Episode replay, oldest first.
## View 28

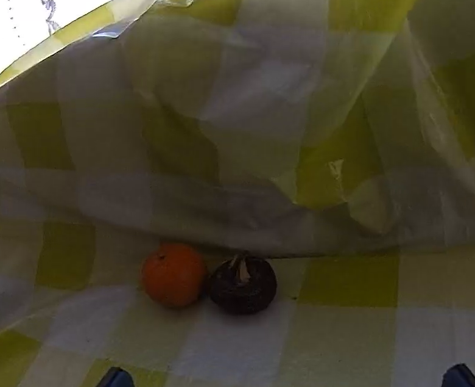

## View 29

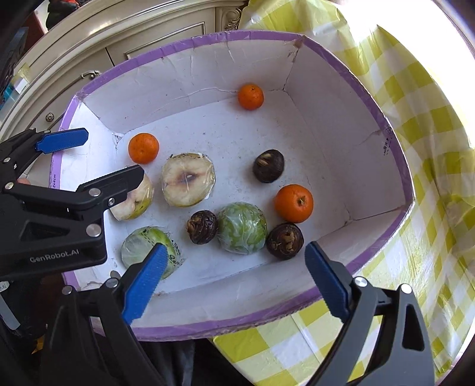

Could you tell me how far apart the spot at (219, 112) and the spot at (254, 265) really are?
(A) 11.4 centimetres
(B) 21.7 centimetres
B
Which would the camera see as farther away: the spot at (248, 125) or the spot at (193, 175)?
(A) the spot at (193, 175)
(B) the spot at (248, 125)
B
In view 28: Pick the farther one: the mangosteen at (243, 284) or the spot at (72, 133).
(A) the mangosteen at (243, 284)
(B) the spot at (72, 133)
B
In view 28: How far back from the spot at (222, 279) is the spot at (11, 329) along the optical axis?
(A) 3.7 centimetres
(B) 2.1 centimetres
A
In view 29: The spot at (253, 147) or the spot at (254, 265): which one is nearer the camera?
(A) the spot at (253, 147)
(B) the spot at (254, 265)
B
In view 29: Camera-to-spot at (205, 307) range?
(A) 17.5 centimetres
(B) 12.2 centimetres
B
